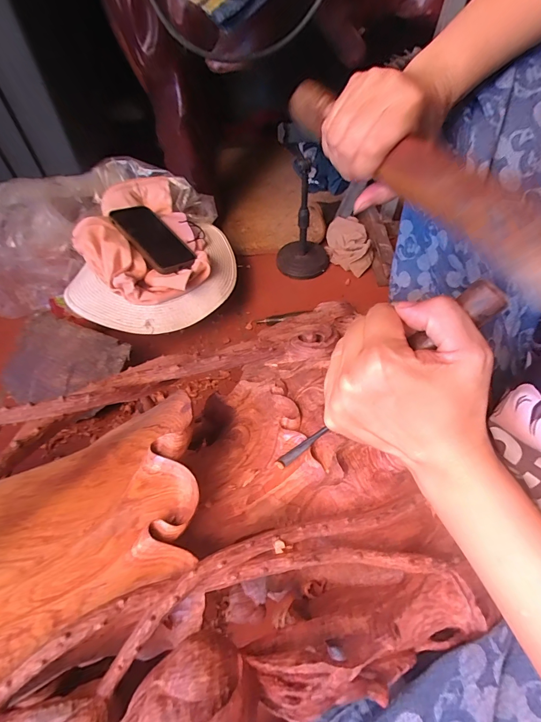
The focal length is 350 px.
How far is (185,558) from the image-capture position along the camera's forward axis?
0.221m

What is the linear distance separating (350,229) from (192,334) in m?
0.413

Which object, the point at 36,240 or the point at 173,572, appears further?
the point at 36,240

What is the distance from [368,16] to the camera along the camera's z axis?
0.539 m

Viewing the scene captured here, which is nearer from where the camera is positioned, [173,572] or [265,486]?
[173,572]

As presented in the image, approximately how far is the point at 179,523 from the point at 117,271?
0.442 metres

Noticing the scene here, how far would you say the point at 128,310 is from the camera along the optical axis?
0.568 metres

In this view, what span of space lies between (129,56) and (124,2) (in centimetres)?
6.2

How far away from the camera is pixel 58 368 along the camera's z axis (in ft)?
1.758

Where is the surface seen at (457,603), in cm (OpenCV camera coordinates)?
(13.3, 17.2, 25.1)

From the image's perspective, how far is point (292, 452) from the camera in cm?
27.0

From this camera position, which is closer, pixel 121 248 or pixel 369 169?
pixel 369 169

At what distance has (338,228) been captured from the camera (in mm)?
771

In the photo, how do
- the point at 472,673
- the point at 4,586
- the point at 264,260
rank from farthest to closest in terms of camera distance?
1. the point at 264,260
2. the point at 472,673
3. the point at 4,586

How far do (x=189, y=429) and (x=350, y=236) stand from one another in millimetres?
633

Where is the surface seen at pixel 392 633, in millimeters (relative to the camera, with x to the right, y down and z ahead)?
(65, 146, 189)

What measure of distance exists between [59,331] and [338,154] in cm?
48.4

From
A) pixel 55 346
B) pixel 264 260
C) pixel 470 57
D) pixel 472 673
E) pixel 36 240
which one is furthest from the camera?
pixel 264 260

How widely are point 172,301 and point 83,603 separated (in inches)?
17.78

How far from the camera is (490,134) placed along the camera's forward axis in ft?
1.021

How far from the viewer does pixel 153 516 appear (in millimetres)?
236

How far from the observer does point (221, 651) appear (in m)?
0.182

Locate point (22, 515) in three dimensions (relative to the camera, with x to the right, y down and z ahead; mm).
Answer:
(-154, 96, 219)
